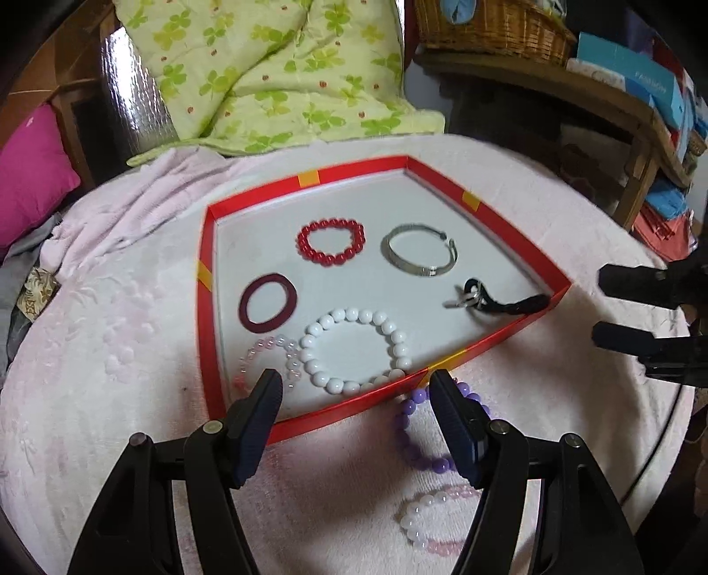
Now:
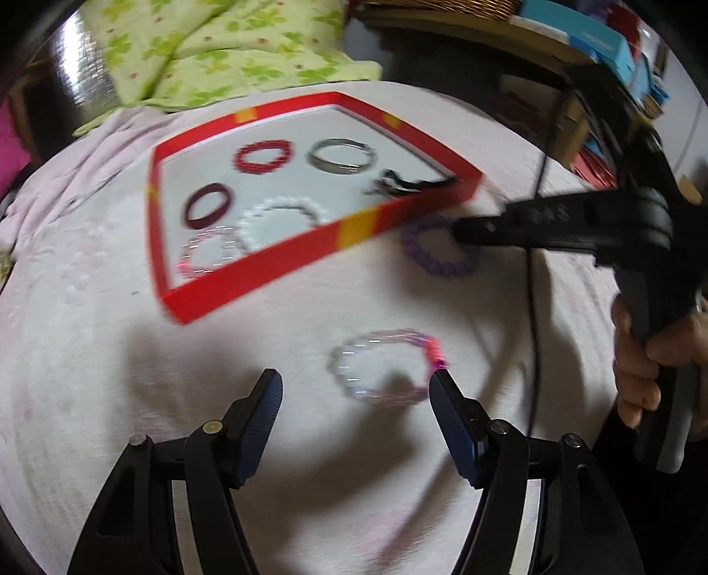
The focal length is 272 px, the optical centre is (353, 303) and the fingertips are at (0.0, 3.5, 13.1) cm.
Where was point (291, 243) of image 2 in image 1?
[373, 395]
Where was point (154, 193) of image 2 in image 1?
[206, 272]
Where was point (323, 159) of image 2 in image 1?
[399, 255]
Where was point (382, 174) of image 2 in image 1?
[468, 284]
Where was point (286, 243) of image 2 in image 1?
[367, 396]
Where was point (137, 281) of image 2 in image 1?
[187, 376]
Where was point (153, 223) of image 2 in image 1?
[204, 312]
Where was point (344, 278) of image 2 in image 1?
[422, 424]
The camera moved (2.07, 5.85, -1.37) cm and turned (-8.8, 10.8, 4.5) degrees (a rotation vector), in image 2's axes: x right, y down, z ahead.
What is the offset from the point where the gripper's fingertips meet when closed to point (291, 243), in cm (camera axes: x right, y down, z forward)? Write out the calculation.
Match in image 1: (373, 395)
Lens distortion: small
Without the rotation = (373, 395) rotated by (8.8, -10.8, -4.5) degrees = (327, 351)
Parallax in y = 351 - 243 = 108 px
Pixels from centre = 351 - 303 = 48 px
Depth = (focal length · move down - pixels from centre · move ahead) / parallax = (272 · 5.85 - 48 · (-1.37)) / 108 = (1591.2 - (-65.76)) / 108 = 1656.96 / 108 = 15.3 cm
Right of the camera = (x - centre x) · depth / focal length = (291 - 353) · 15.3 / 272 = -3.5 cm
Down from the camera = (y - centre y) · depth / focal length = (243 - 303) · 15.3 / 272 = -3.4 cm
From the fingertips = (right, down, depth) - fingertips = (-3.5, -3.4, 15.3) - (0.0, 3.5, 13.1) = (-3.5, -6.9, 2.2) cm
Would the fingertips close on that exact spot? no
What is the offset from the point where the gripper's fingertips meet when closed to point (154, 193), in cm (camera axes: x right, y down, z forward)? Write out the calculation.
Match in image 1: (206, 272)
Lens distortion: too large to triangulate
Estimated depth ≈ 18.4 cm
Right of the camera ≈ -18.2 cm
Down from the camera ≈ -10.1 cm
From the fingertips = (right, down, depth) - fingertips = (-18.2, -10.1, 18.4) - (0.0, 3.5, 13.1) = (-18.2, -13.6, 5.3) cm
Would the fingertips close on that exact spot? no
